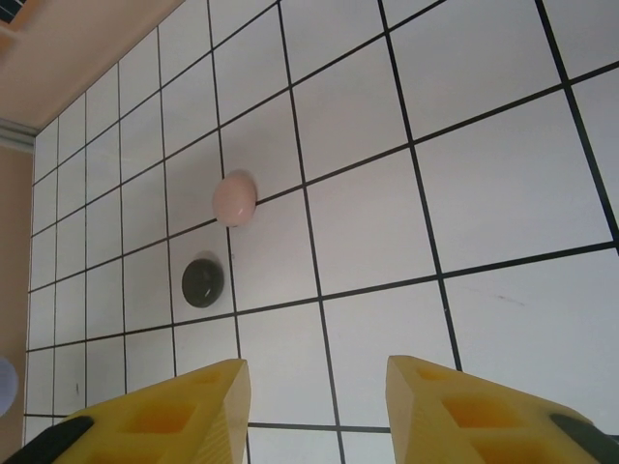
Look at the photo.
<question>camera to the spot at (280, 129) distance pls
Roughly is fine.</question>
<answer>36 cm.</answer>
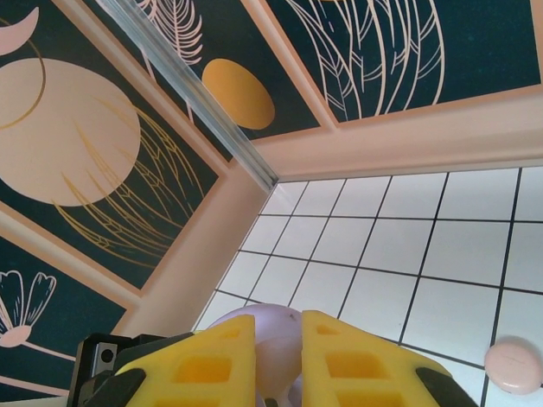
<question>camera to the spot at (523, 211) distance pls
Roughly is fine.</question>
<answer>45 cm.</answer>
